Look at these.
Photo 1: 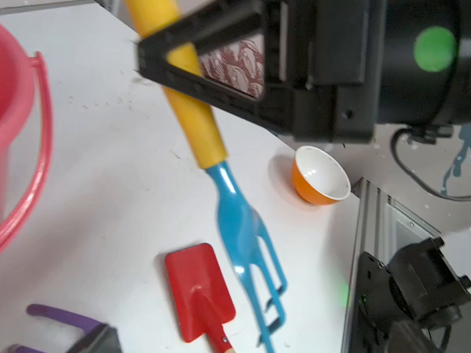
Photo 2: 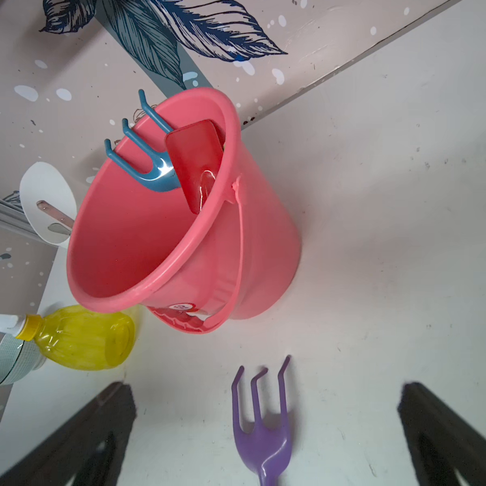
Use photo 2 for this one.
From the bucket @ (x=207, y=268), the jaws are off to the right as seen in the photo.
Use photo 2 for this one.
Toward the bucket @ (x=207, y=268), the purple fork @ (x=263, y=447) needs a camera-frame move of 45 millimetres to the left, 163 millimetres up and 39 millimetres back.
